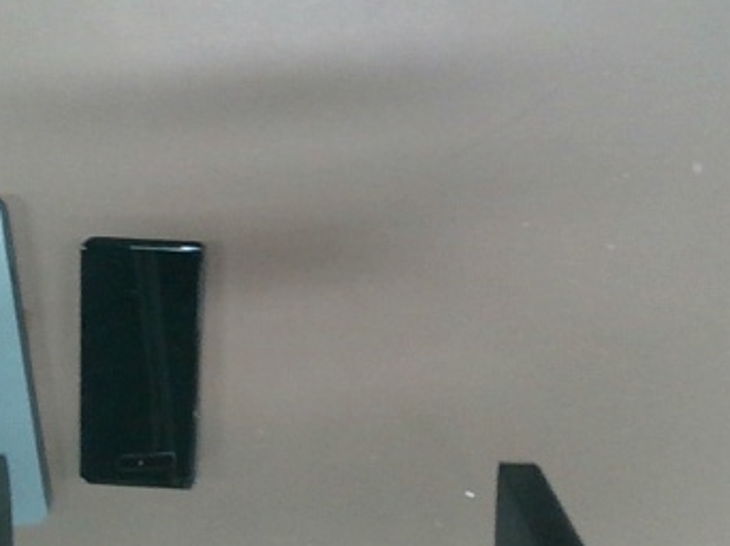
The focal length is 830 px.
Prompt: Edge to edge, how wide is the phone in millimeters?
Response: 70 mm.

